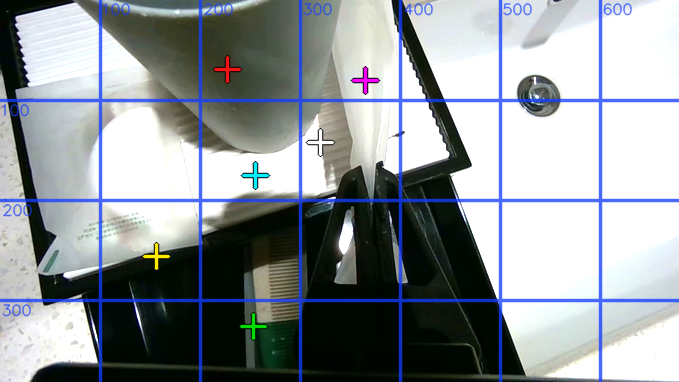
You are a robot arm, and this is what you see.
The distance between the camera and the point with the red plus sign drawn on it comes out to 0.09 metres.
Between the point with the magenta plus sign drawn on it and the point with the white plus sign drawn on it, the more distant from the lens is the point with the white plus sign drawn on it.
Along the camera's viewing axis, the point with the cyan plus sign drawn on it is 0.17 metres out.
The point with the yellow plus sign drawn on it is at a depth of 0.16 metres.
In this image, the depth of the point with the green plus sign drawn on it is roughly 0.21 metres.
